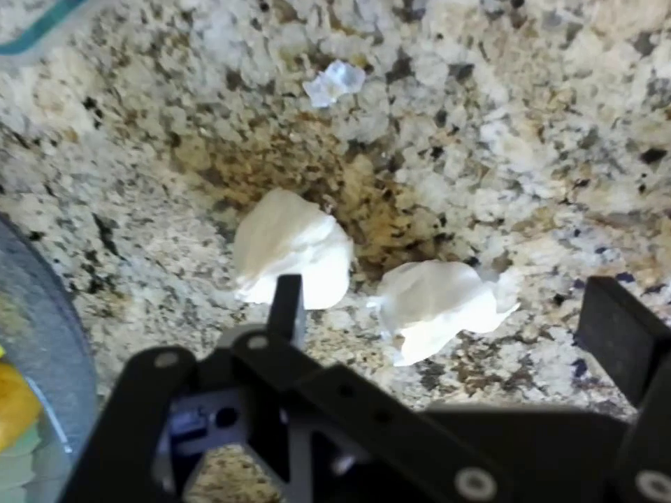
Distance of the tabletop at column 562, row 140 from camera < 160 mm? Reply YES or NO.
NO

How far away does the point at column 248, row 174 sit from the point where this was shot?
about 257 mm

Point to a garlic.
column 433, row 307

